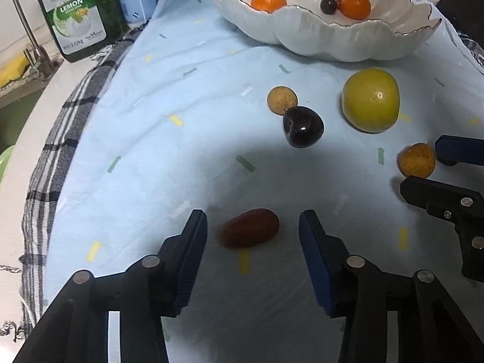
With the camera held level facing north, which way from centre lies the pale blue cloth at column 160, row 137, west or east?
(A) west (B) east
(A) west
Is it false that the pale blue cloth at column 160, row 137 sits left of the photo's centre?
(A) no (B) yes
(A) no
